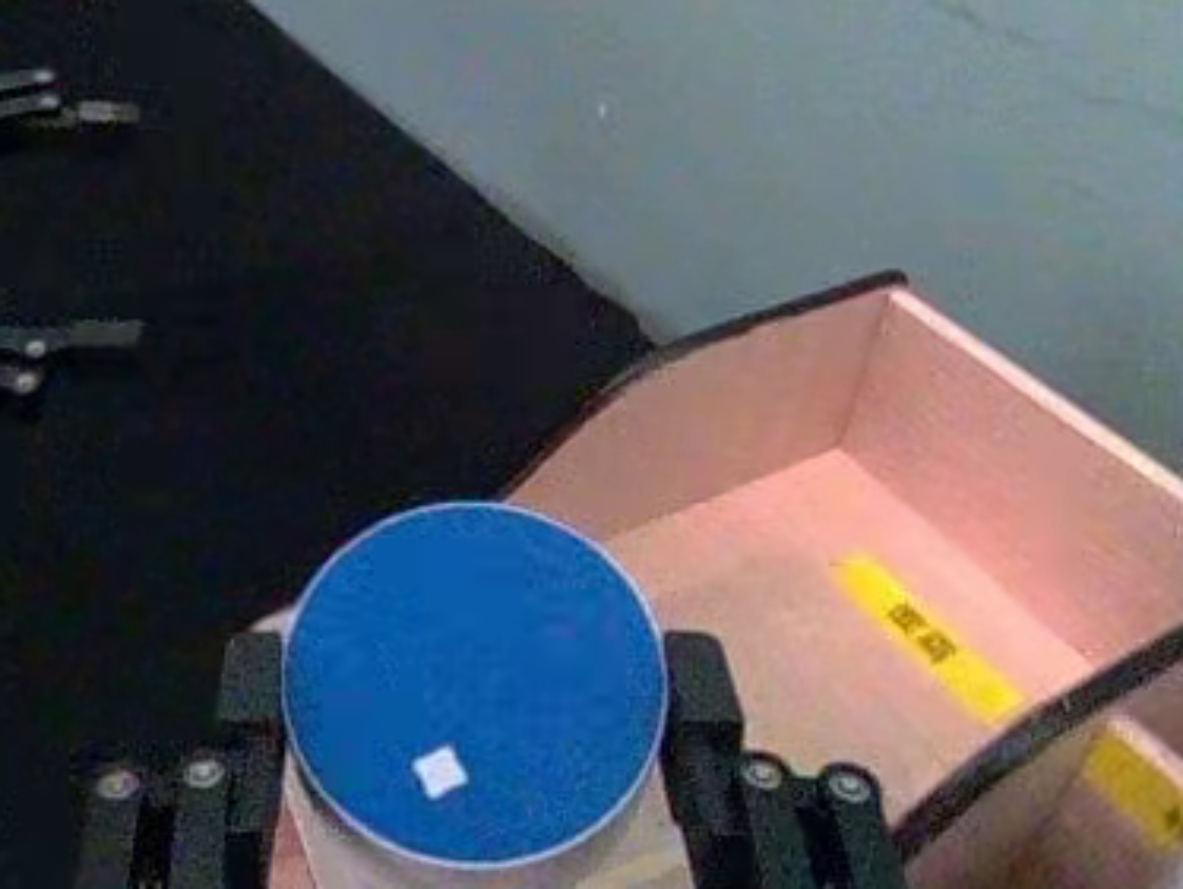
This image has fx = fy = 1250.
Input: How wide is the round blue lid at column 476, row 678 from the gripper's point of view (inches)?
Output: around 1.8 inches
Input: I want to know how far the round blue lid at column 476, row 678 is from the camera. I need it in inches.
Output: around 5.9 inches
